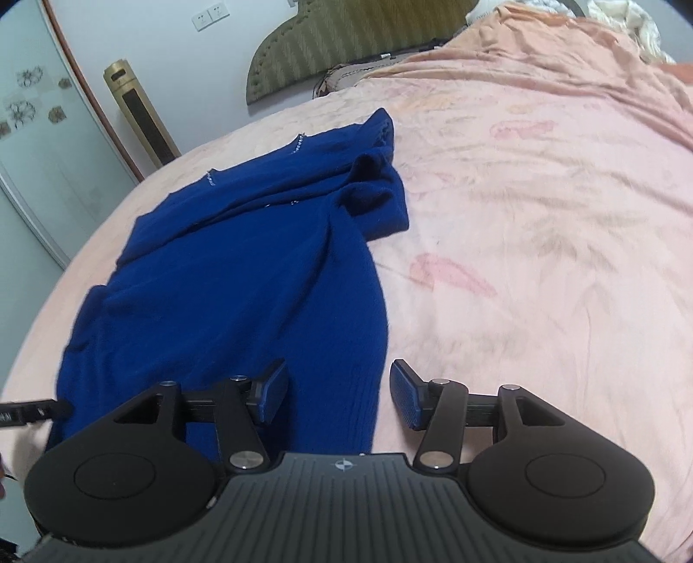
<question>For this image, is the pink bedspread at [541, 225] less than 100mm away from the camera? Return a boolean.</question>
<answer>false</answer>
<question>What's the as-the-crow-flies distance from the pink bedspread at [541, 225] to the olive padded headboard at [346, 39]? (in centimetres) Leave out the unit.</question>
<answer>148.6</answer>
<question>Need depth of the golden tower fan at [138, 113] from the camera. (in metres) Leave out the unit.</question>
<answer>1.048</answer>
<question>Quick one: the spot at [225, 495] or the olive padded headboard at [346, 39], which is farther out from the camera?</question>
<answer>olive padded headboard at [346, 39]</answer>
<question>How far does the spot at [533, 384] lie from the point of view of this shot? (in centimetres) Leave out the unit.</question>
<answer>12.7</answer>
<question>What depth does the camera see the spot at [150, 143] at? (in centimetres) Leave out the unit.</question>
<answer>115.0</answer>
